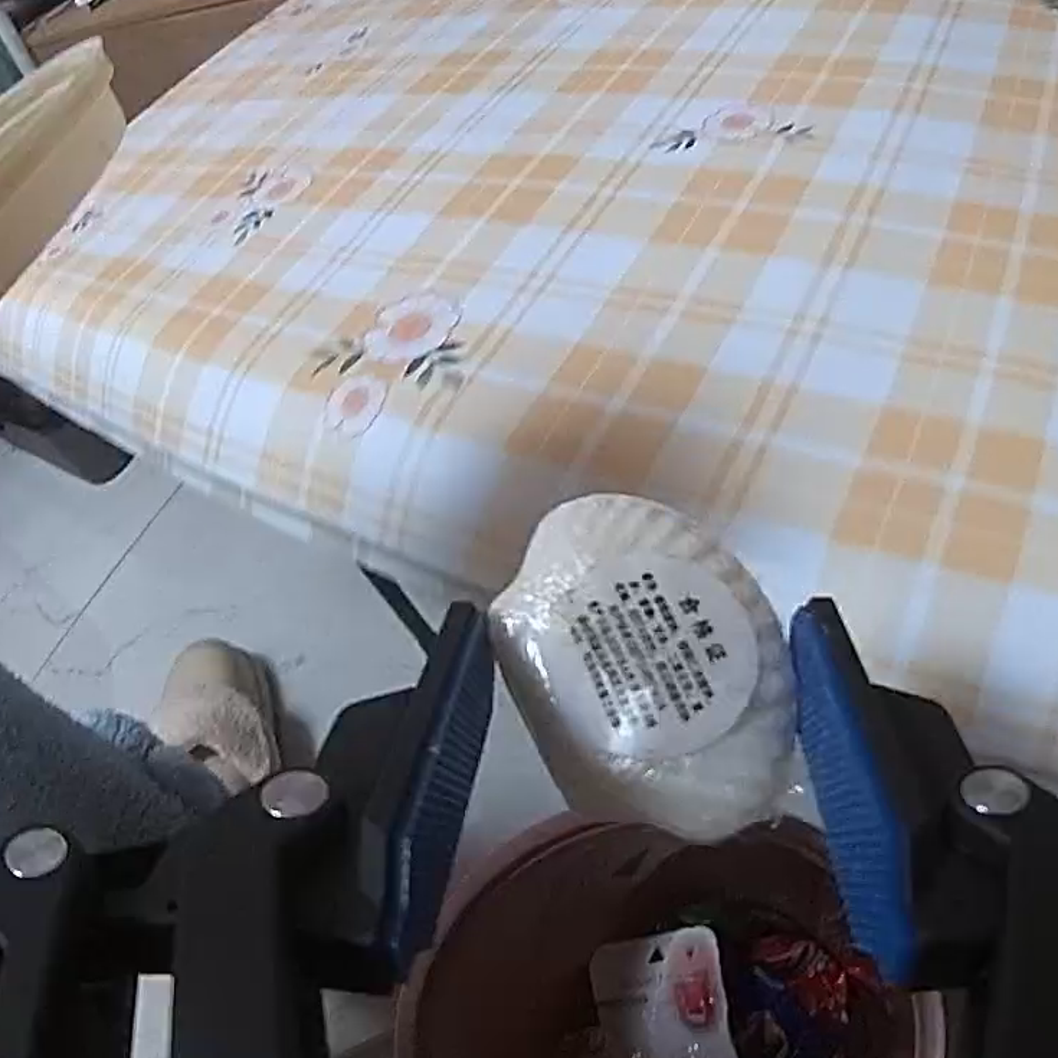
Q: If the image were rotated 180 degrees in its own plane, which side of the slipper would the white shell-shaped wrapped packet at pixel [658, 683] be on, right or left?
A: Left
Q: If the gripper were lined up over the slipper but meant to reach the white shell-shaped wrapped packet at pixel [658, 683], which way should it shift in the image, right or left?
A: Right
Q: If someone wrongly assumed the white shell-shaped wrapped packet at pixel [658, 683] and the slipper were equally far from the camera, would they overestimate or underestimate how big the white shell-shaped wrapped packet at pixel [658, 683] is compared with the slipper?
A: Overestimate
